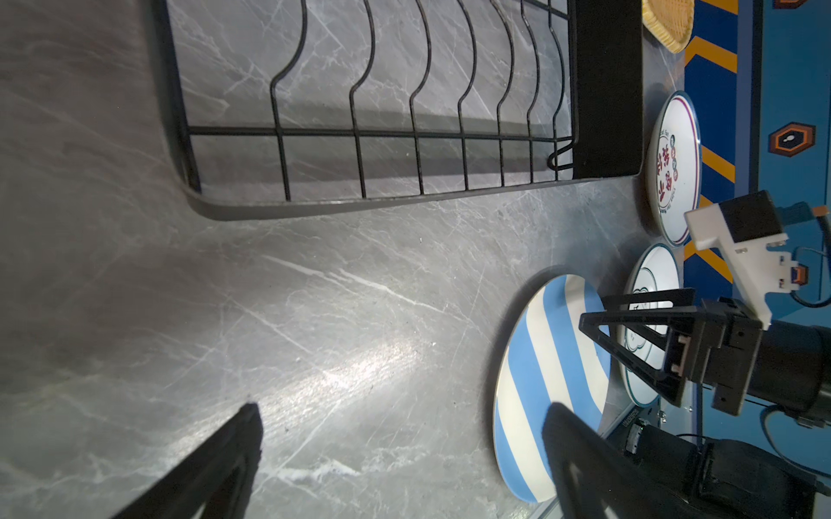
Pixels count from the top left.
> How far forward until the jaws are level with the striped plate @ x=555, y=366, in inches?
5.9
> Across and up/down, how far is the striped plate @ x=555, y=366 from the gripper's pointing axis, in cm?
15.0 right / 13.7 down
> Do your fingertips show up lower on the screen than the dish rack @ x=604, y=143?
yes
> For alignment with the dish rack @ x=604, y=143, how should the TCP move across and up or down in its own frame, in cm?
16.0 right / 5.8 up
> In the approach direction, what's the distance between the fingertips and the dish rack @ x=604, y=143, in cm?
18.5
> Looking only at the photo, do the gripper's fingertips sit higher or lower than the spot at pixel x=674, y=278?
lower
